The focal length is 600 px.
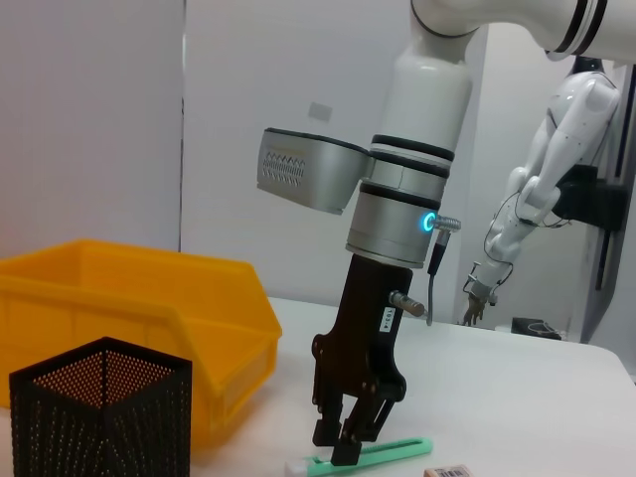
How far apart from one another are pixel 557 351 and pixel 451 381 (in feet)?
0.599

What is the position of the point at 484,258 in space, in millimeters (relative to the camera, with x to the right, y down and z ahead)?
(597, 63, 2091)

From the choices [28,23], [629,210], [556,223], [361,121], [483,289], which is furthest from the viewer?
[556,223]

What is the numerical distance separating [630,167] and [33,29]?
1.804m

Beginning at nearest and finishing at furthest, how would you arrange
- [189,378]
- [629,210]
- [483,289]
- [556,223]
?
[189,378], [629,210], [483,289], [556,223]

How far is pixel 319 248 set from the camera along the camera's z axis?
2.781ft

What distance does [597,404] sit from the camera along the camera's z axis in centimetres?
59.3

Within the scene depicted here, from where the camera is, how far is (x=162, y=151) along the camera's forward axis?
2.694ft

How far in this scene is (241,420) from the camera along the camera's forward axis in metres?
0.519

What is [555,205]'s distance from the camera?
2030 millimetres

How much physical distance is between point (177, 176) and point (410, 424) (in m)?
0.508

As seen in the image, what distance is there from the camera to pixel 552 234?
8.190ft

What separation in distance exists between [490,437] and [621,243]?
5.161ft

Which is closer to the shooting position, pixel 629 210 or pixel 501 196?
pixel 629 210

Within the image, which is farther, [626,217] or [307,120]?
[626,217]

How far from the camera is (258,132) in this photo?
2.750 feet

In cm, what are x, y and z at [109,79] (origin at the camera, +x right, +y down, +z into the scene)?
(-22.7, -18.3, 68.9)

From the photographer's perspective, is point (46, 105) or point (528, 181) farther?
point (528, 181)

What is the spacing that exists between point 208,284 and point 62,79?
0.262 m

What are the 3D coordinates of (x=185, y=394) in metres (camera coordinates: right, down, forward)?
(-0.074, 0.090, 0.357)

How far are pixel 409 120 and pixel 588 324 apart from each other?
1804 mm

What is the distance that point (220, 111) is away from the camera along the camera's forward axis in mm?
846

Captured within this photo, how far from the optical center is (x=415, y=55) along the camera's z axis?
0.407 meters
